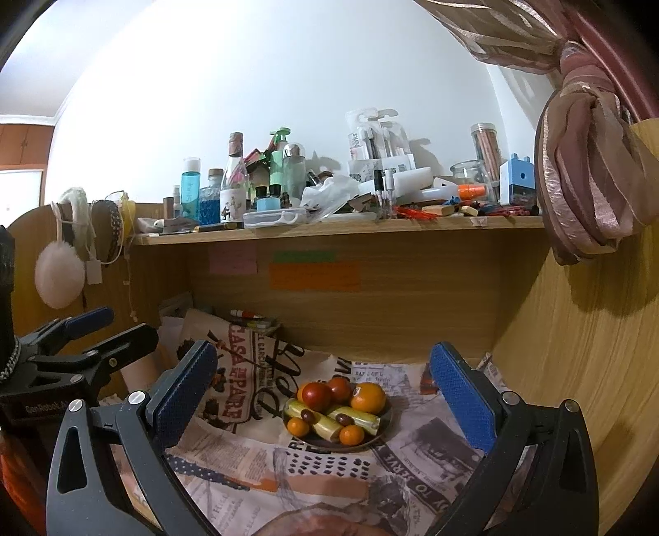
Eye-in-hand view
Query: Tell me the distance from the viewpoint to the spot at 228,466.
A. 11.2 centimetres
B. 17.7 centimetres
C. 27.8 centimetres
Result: C.
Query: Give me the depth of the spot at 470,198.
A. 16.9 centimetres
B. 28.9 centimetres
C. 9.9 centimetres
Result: B.
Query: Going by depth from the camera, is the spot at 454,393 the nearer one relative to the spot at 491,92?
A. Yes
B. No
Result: A.
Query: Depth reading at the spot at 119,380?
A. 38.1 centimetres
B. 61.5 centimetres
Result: A.
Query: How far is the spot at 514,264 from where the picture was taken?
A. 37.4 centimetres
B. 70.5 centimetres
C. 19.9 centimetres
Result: A.
